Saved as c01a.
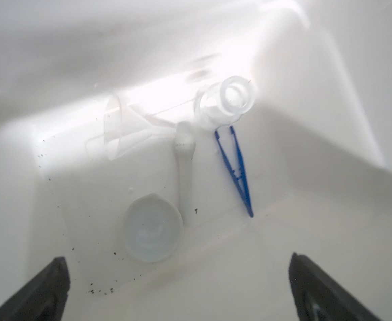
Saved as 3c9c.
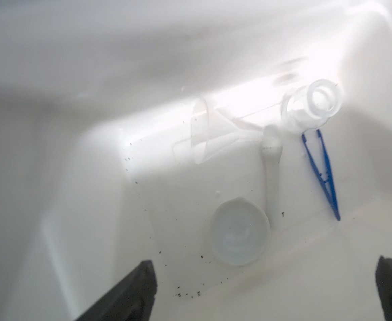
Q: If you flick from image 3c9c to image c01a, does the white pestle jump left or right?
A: Left.
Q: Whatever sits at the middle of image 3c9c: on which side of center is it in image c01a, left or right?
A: Left.
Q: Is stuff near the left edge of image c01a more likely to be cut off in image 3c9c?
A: No.
